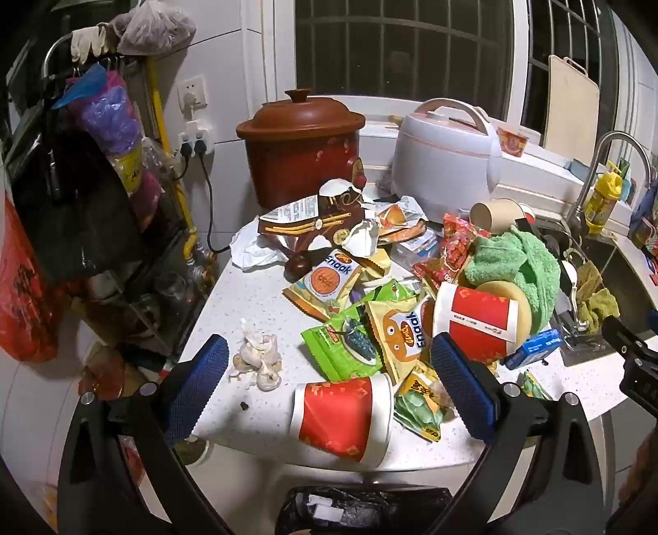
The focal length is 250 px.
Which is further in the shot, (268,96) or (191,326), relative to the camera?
(191,326)

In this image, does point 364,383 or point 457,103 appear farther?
point 457,103

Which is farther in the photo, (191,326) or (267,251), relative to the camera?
(191,326)

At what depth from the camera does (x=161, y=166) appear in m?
0.512

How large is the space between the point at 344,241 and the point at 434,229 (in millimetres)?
189

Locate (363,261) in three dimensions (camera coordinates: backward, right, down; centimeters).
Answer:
(-31.7, 4.1, -0.8)

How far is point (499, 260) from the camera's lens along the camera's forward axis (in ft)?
0.812

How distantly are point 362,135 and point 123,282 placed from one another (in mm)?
696

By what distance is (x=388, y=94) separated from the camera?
576 mm

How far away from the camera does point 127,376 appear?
684 millimetres

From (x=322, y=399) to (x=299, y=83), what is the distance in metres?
0.731

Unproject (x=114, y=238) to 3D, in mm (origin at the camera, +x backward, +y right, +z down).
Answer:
(-324, -384, -52)

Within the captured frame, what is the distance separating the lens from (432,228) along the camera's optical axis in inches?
16.38

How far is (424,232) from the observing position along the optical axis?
37.2cm

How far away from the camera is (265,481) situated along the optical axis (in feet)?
2.018

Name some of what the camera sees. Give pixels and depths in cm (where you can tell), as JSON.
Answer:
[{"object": "brown torn packet", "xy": [304, 226], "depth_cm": 36.1}, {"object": "black-lined bin", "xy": [362, 510]}, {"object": "white rice cooker", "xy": [446, 157], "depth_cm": 33.9}, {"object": "white counter", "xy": [255, 305], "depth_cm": 32.6}, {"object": "brown clay pot", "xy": [302, 144], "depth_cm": 34.7}]

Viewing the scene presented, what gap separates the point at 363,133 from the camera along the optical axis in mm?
531

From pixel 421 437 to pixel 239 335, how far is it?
238 mm
